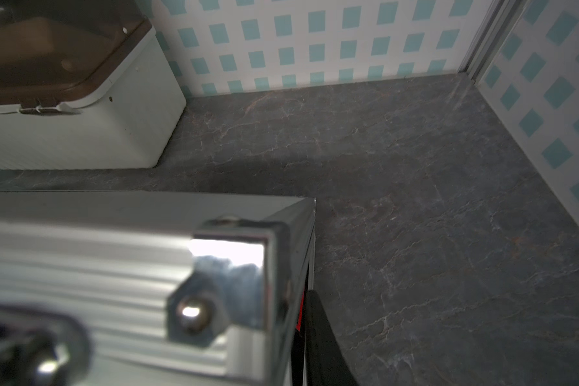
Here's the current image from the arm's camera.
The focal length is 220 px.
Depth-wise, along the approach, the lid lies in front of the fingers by 0.192 metres.
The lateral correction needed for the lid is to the left.
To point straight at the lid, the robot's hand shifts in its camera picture up.
